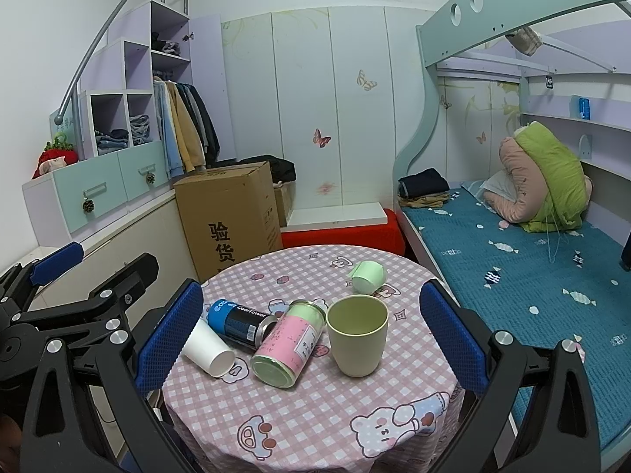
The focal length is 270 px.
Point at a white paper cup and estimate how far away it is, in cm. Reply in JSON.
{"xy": [205, 348], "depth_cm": 33.3}
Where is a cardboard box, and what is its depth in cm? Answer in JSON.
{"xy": [284, 193], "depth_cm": 173.7}
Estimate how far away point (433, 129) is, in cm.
170.8
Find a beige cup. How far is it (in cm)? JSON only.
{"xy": [357, 320], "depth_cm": 35.2}
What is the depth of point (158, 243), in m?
1.117
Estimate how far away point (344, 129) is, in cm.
179.9
